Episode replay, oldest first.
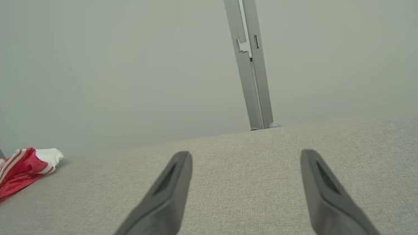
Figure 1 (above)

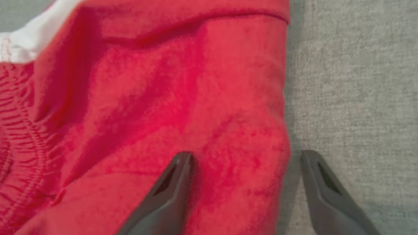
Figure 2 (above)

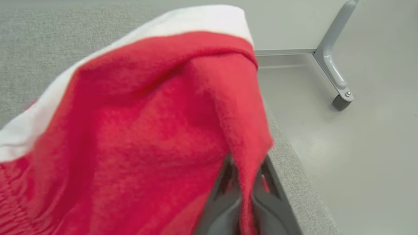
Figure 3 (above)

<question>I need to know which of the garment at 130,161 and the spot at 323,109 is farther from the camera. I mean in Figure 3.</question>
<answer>spot at 323,109</answer>
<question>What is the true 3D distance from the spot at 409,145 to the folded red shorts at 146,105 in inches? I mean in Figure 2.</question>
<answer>4</answer>
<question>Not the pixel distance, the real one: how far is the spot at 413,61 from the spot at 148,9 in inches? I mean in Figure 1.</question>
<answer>26</answer>
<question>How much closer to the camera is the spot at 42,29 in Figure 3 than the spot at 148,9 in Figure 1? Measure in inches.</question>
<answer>19</answer>
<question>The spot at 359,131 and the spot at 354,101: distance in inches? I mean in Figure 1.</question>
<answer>12</answer>
